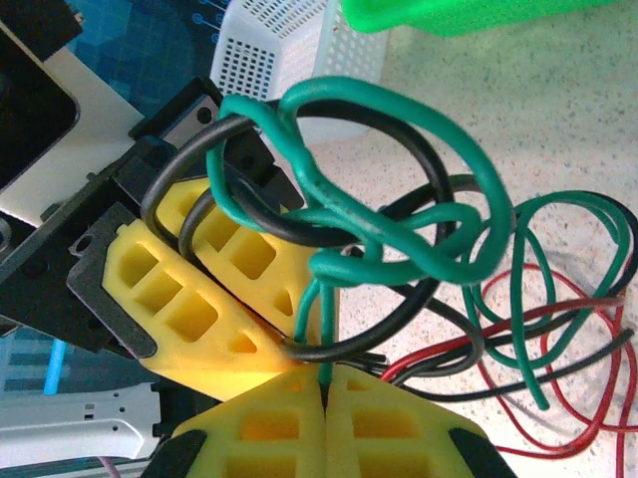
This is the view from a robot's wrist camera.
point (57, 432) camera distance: 357mm
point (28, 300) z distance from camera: 116mm
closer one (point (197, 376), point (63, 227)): point (197, 376)
